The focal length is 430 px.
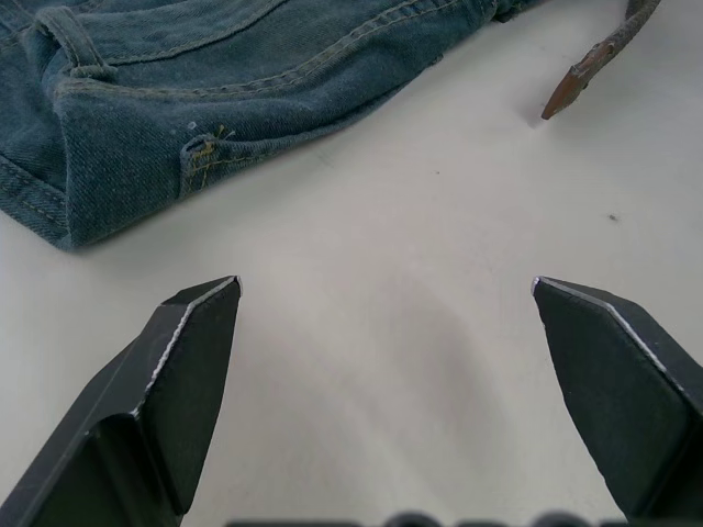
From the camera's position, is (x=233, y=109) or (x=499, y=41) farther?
(x=499, y=41)

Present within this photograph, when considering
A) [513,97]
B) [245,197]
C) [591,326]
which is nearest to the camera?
[591,326]

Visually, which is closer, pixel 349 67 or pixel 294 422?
pixel 294 422

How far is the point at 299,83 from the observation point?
0.187 meters

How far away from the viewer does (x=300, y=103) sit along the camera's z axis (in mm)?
180

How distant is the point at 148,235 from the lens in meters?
0.150

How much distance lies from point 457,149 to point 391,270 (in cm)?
7.0

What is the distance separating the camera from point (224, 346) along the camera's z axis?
0.293 ft

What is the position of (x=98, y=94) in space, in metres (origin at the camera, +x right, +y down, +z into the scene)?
(-0.091, -0.061, 0.154)

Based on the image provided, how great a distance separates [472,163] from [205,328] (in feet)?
0.456

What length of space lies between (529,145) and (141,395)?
0.597 ft

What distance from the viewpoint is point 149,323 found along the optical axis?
0.073m

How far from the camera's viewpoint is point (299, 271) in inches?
5.79

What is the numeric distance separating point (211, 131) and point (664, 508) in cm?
16.1

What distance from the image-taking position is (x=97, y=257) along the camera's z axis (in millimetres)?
144

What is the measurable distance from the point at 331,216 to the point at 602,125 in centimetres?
13.7

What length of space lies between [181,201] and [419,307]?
94 mm

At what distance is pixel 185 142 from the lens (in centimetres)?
15.4

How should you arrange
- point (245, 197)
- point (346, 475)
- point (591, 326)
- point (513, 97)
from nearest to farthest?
point (591, 326) → point (346, 475) → point (245, 197) → point (513, 97)

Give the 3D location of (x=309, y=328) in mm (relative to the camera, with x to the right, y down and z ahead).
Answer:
(-13, 20, 136)

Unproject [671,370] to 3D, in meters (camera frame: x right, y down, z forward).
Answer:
(0.046, 0.015, 0.062)

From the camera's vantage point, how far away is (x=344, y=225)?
15.9cm
